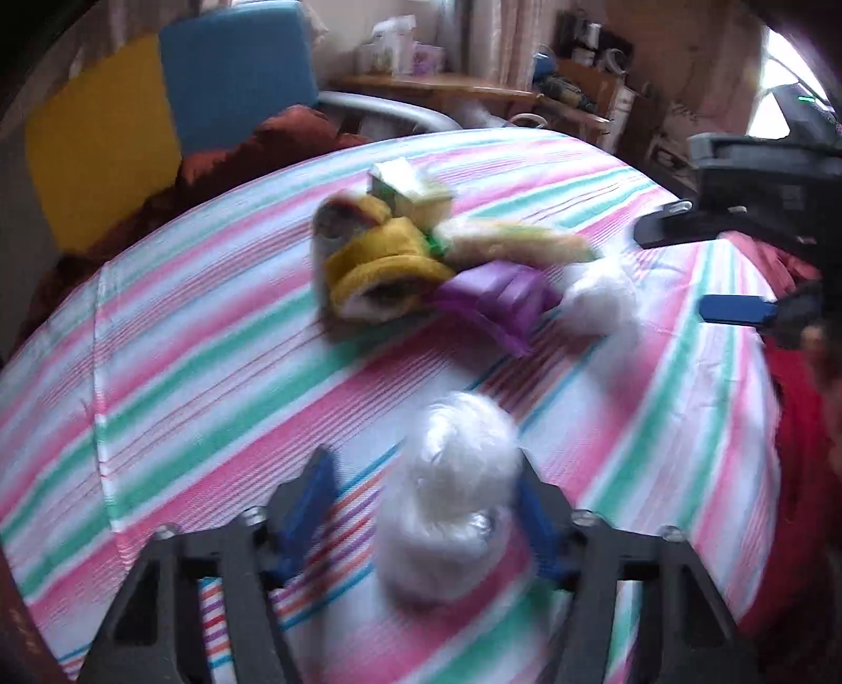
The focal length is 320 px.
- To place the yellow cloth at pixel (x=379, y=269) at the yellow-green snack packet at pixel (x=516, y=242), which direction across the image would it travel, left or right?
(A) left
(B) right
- B
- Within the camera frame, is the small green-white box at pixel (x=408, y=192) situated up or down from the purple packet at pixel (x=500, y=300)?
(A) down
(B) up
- B
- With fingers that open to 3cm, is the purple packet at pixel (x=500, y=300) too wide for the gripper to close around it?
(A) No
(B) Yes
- B
